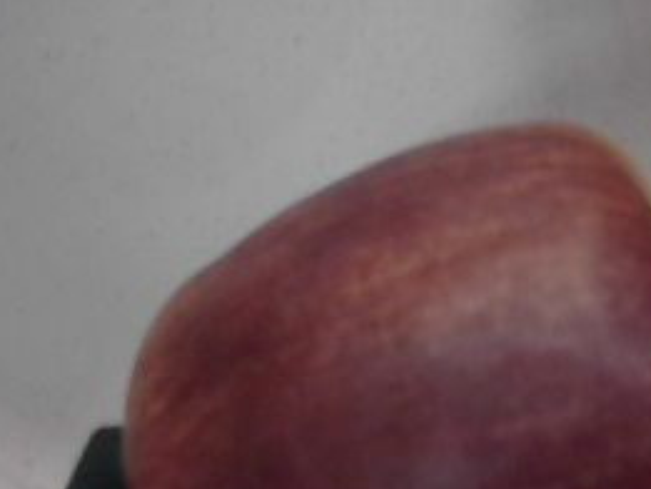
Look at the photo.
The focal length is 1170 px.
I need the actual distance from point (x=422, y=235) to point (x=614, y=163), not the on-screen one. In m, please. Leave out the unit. 0.026
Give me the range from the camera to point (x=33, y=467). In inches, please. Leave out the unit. 8.9
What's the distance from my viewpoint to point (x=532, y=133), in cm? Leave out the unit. 13.5
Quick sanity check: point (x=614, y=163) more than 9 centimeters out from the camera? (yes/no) Yes
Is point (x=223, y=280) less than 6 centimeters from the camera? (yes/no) No
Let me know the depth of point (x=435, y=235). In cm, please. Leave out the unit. 12.2
